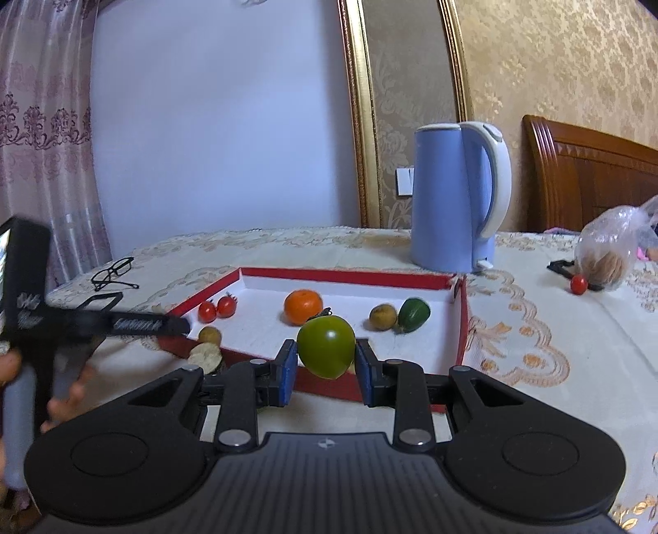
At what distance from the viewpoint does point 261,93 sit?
983 millimetres

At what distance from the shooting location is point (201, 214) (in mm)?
1166

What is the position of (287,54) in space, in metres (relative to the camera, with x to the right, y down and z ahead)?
(-0.142, -0.812, 0.919)

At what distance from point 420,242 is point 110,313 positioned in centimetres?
44.0

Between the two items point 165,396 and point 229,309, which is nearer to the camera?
point 165,396

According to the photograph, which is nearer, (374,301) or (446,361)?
(446,361)

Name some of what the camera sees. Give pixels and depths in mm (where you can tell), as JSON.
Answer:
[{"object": "orange", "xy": [303, 306], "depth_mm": 337}, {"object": "green tomato", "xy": [326, 346], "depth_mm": 135}, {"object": "red tray", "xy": [460, 328]}]

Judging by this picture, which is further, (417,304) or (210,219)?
(210,219)

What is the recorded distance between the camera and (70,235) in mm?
1054

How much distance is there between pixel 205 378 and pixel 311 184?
1.062 m

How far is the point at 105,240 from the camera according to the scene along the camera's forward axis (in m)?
1.235

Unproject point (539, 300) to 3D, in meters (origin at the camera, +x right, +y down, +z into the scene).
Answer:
(0.280, 0.035, 0.331)

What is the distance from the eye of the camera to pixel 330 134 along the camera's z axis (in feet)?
3.338

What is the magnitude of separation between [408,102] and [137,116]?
1.120 meters

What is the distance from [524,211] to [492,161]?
32.12 inches

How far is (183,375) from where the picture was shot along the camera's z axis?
8.1 cm

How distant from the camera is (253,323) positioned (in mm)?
361

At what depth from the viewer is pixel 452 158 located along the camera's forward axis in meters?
0.404
